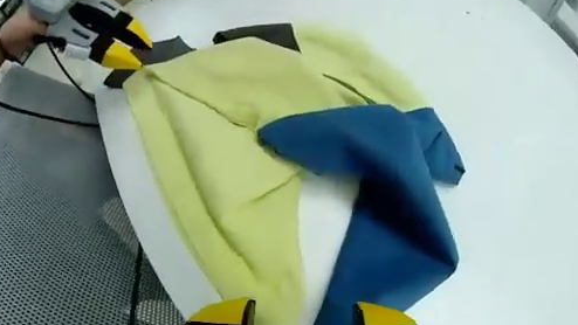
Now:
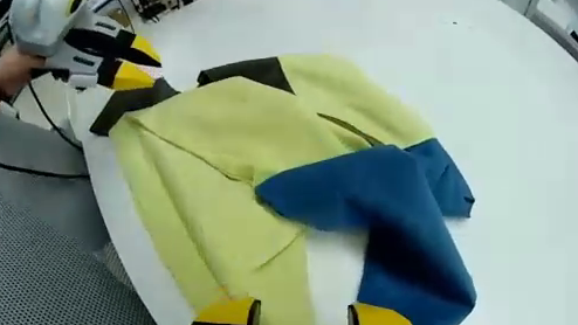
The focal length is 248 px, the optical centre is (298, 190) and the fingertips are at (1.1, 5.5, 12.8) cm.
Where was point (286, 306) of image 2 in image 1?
[273, 241]
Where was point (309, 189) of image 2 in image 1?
[308, 135]
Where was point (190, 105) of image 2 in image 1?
[203, 61]
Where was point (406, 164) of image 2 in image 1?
[401, 123]
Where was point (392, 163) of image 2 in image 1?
[388, 120]
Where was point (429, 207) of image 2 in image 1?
[420, 168]
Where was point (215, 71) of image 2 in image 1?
[231, 33]
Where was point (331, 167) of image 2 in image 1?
[330, 118]
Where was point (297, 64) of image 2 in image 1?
[309, 32]
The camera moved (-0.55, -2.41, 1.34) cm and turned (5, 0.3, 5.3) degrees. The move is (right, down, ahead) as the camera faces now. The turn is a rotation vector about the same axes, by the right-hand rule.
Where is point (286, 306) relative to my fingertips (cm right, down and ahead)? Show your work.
Same point in image 1: (273, 241)
Lens distortion: too large to triangulate
Estimated depth ≈ 14.4 cm
Right of the camera ≈ -0.8 cm
Down from the camera ≈ 7.4 cm
Offset = (right, down, depth) − fingertips = (-0.8, 7.4, 14.4) − (1.1, 5.5, 12.8) = (-1.9, 1.9, 1.6) cm
If I closed now, would that point be between the fingertips? no
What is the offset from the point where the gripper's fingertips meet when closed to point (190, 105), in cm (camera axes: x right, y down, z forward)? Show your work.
Same point in image 1: (203, 61)
Lens distortion: too large to triangulate
Estimated depth ≈ 21.5 cm
Right of the camera ≈ -10.6 cm
Down from the camera ≈ -8.3 cm
Offset = (right, down, depth) − fingertips = (-10.6, -8.3, 21.5) − (1.1, 5.5, 12.8) = (-11.7, -13.8, 8.7) cm
If I closed now, would that point be between the fingertips? no
